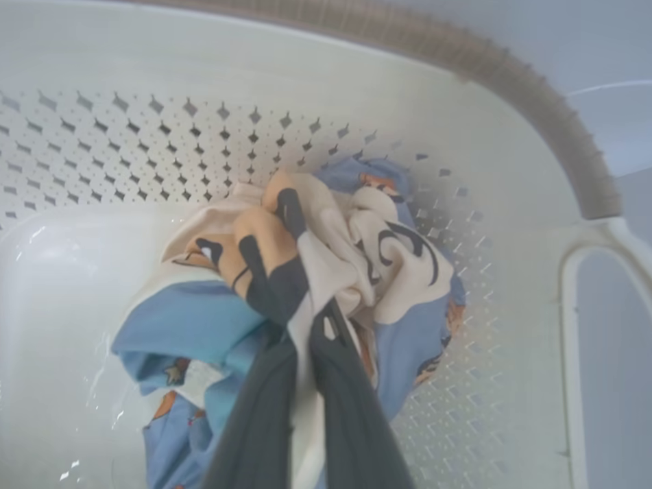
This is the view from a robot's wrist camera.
So which is further, the spot at (88,400) or the spot at (195,114)? Format: JSON
Answer:
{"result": "spot at (88,400)"}
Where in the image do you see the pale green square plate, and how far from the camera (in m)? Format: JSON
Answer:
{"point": null, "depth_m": null}
Are the camera and the white handle less than 0.3 m apart? Format: JSON
Answer:
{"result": true}
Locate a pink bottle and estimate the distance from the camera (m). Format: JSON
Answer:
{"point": null, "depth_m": null}
Guess how far the spot at (122,156) is from the lens. [m] Format: JSON
Answer:
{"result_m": 0.158}
